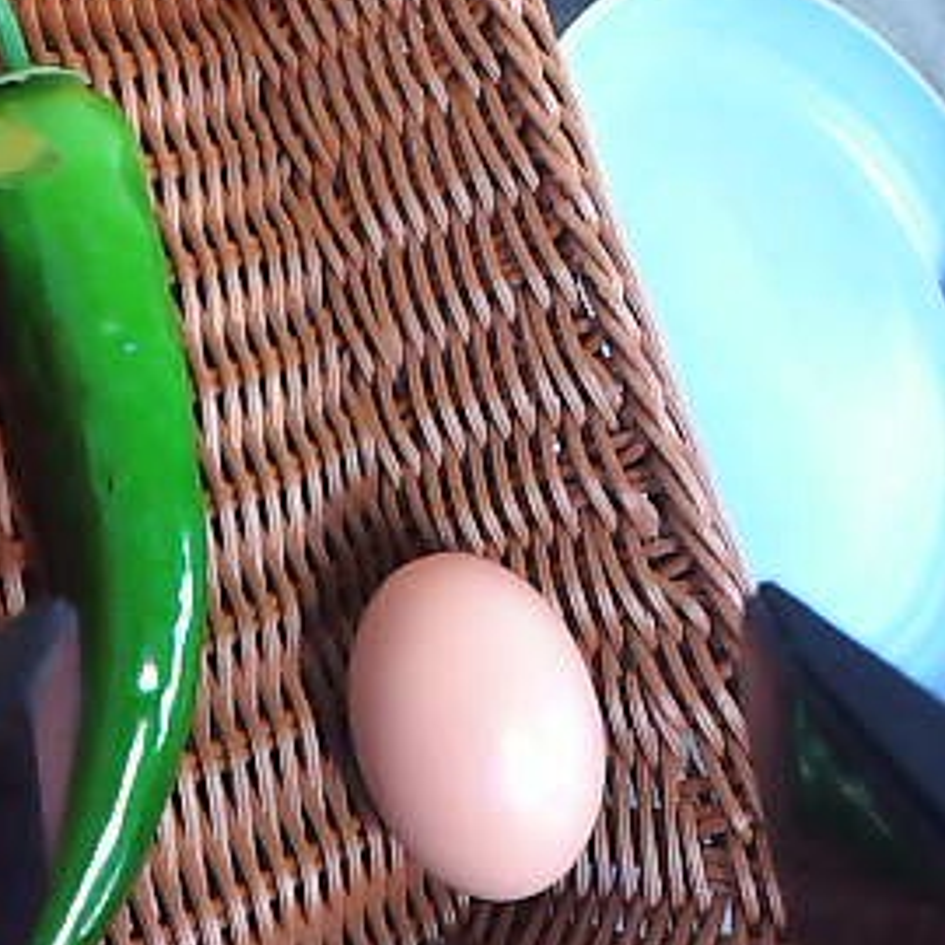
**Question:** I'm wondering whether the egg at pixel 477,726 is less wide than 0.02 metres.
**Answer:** no

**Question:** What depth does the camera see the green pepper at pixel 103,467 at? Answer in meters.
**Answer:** 0.256

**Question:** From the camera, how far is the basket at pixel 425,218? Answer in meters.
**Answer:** 0.318

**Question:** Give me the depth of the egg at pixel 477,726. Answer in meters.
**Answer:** 0.274

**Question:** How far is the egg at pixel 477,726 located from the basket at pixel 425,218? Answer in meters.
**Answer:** 0.099

